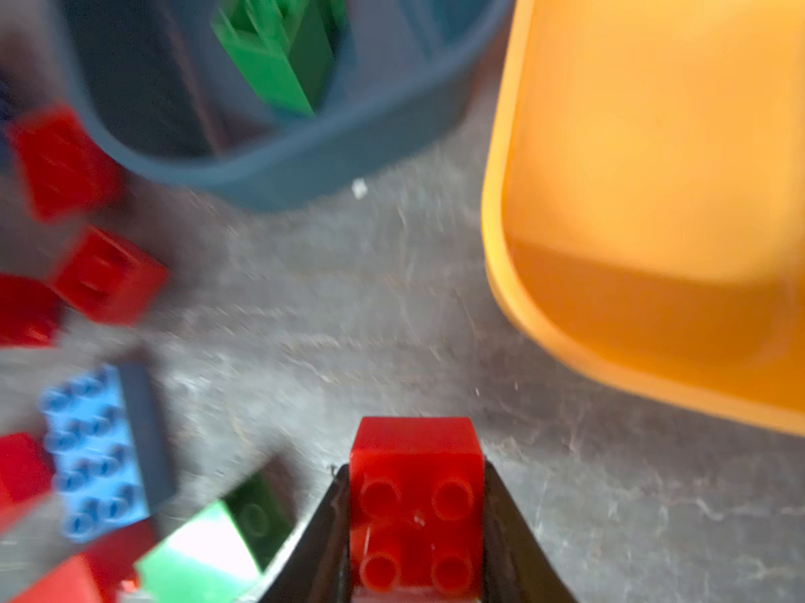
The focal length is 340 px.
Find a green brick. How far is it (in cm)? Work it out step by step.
Position in the image: (272, 34)
Endpoints: (231, 57), (333, 57)
Size in the image = 333 - 231 = 102 px
True size ≈ 4.7 cm
Distance = focal length * true size / size in the image = 340 * 4.7 / 102 = 15.7 cm
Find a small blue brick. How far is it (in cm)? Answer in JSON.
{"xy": [104, 438], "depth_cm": 14.7}
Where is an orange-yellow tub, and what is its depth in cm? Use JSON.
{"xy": [692, 191], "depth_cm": 16.3}
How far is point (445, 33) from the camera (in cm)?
17.6
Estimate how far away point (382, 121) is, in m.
0.122
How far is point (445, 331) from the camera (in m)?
0.165
